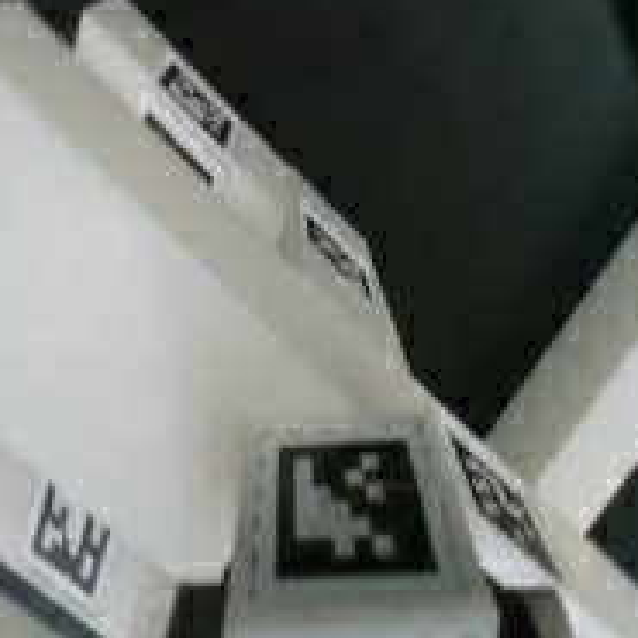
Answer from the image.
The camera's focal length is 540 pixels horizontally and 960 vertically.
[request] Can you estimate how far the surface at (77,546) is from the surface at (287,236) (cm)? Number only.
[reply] 9.2
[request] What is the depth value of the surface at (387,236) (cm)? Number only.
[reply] 18.9
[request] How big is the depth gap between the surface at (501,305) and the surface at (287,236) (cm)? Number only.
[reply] 5.7
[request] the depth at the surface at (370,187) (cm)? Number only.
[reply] 18.6
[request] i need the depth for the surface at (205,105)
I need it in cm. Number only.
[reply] 16.3
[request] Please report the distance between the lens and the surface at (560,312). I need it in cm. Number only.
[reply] 19.8
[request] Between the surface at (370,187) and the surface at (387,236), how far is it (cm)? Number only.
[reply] 1.1
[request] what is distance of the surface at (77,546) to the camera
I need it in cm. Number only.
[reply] 17.1
